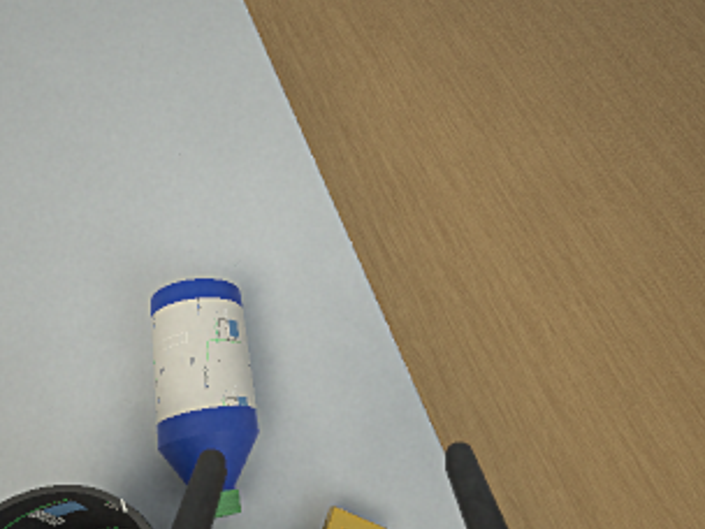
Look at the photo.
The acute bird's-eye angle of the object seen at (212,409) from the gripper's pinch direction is 80 deg.
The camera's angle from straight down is 31 deg.
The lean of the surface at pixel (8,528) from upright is 5 deg.
